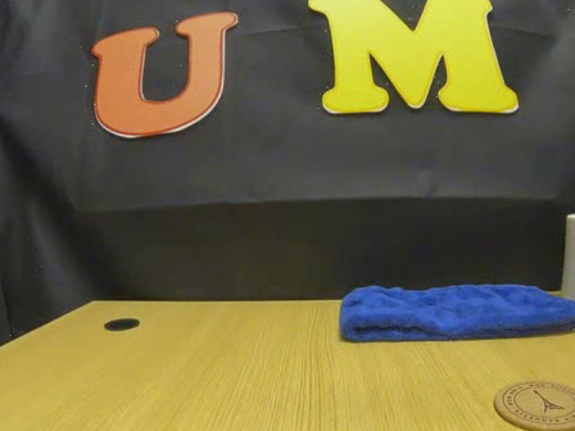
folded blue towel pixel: 460,312
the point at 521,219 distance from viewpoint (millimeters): 556
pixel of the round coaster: 543,407
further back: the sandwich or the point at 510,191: Not found
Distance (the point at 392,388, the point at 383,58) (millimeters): 536
